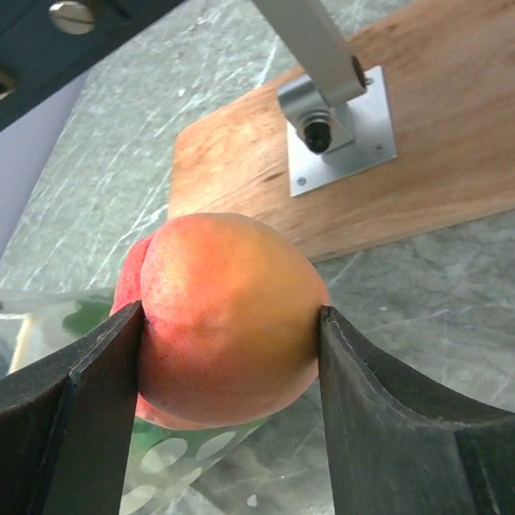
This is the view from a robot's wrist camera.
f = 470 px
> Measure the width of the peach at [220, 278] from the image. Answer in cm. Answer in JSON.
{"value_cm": 5.7}
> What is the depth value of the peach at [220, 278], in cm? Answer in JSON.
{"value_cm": 12.9}
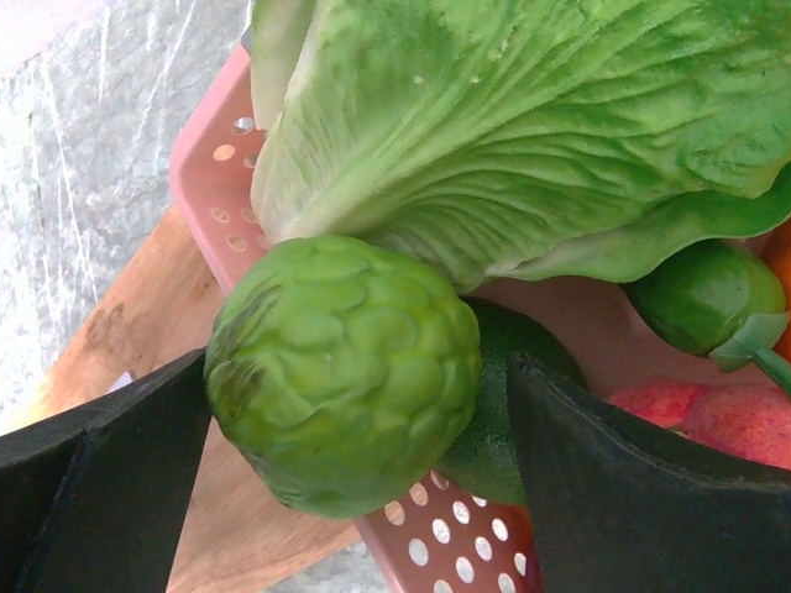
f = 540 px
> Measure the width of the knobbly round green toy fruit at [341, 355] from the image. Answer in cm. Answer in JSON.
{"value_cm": 6.6}
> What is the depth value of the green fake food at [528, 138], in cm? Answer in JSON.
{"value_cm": 12.1}
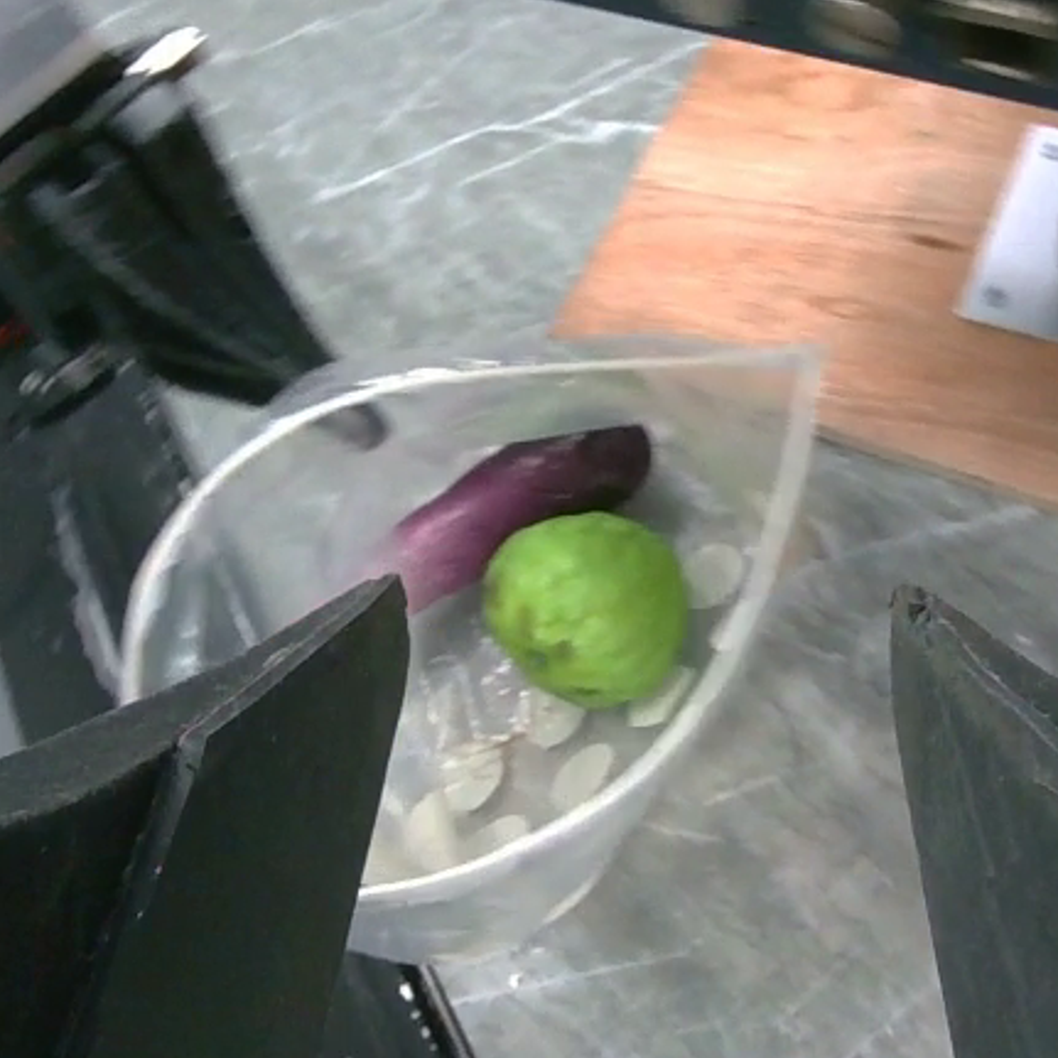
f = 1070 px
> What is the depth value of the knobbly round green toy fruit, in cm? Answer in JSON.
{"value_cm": 37.0}
